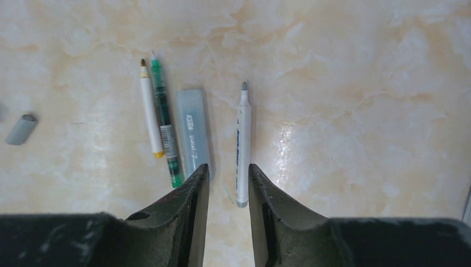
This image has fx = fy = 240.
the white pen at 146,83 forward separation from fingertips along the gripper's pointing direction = 9.0 cm
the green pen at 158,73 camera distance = 20.9 cm
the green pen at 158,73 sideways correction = left by 6.4 cm
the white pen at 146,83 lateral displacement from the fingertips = left by 7.4 cm
